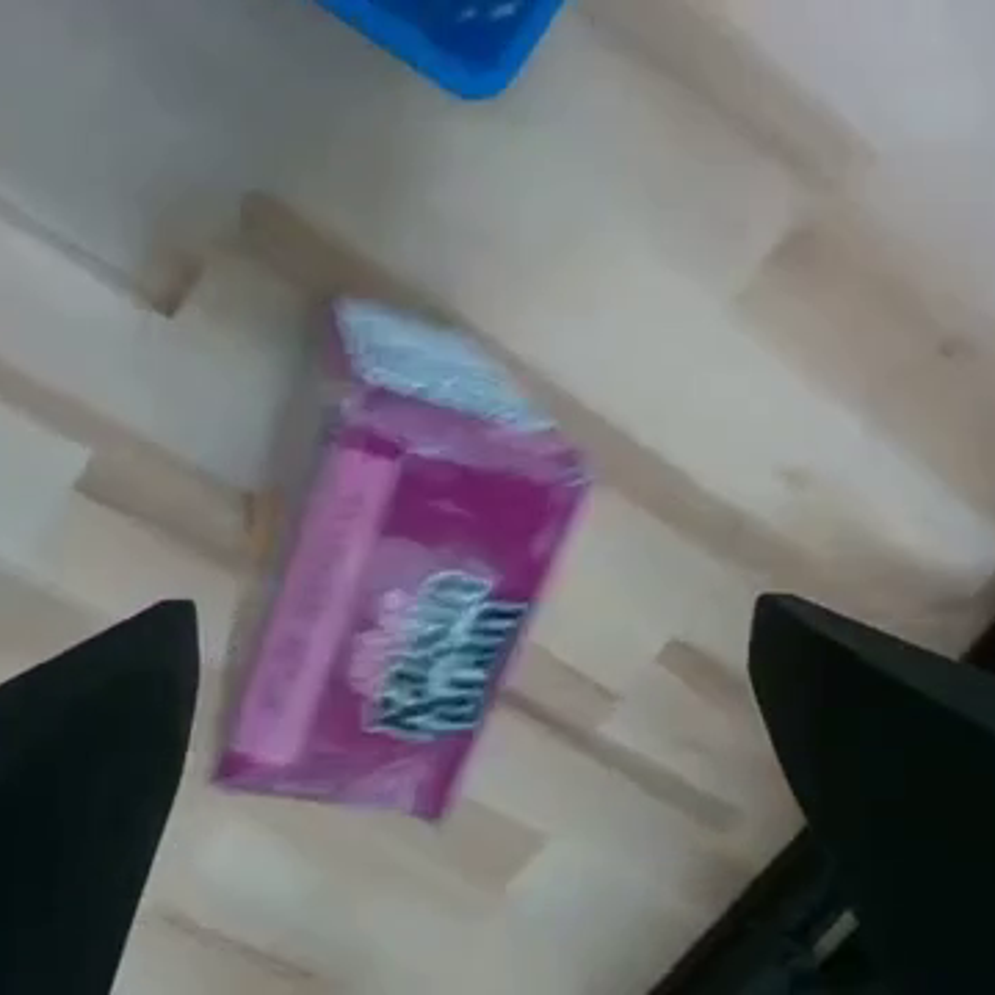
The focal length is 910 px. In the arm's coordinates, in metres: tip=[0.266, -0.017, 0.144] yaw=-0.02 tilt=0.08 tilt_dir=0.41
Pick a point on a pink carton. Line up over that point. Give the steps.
Pink carton: at (451, 482)
Going straight down, the gripper lands at: (469, 552)
Gap right in the picture ≈ -0.002 m
Gap up in the picture ≈ 0.012 m
Picture right, in the arm's axes = (cos(yaw), sin(yaw)) = (cos(-0.02), sin(-0.02)) = (1.000, -0.020)
Picture up, in the arm's axes = (-sin(yaw), cos(yaw)) = (0.020, 1.000)
Move = gap right * picture right + gap up * picture up = -0.002 * (1.000, -0.020) + 0.012 * (0.020, 1.000) = (-0.002, 0.012) m
Target = tip + move = (0.266, -0.017) + (-0.002, 0.012) = (0.264, -0.005) m
Length of the move = sqrt((-0.002)^2 + 0.012^2) = 0.012 m
Lined up to begin with (within 0.02 m)? 0.012 < 0.02, so yes
